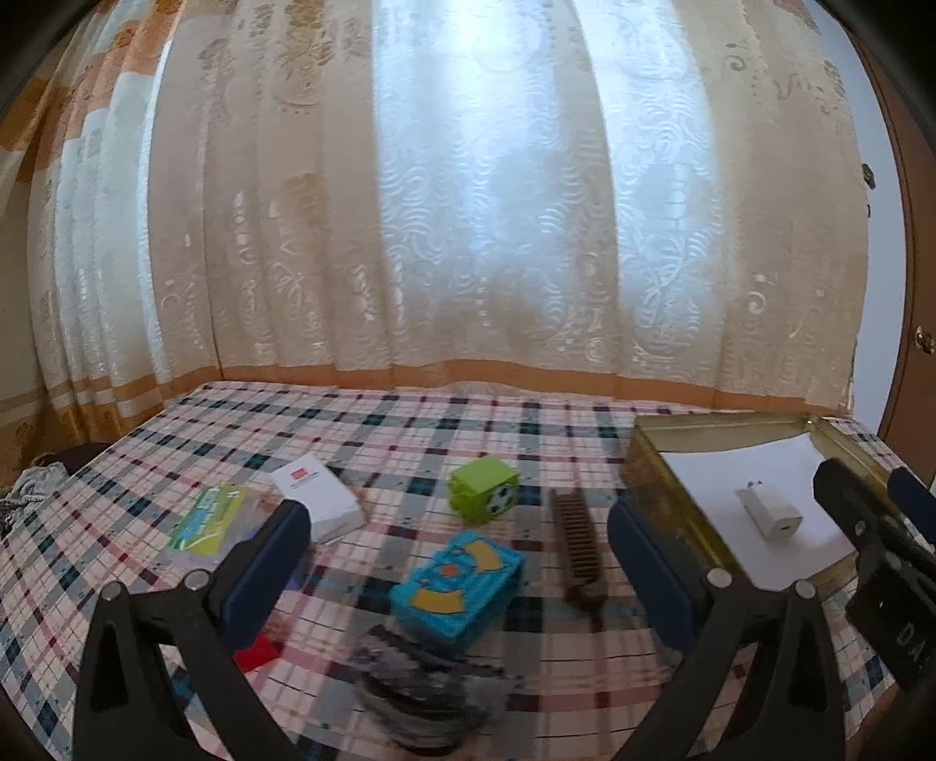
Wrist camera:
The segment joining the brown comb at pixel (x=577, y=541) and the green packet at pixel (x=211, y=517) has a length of 243 millimetres.
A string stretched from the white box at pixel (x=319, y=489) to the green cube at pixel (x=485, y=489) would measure 115 millimetres.
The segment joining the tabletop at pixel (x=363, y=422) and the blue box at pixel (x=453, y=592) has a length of 260 millimetres.
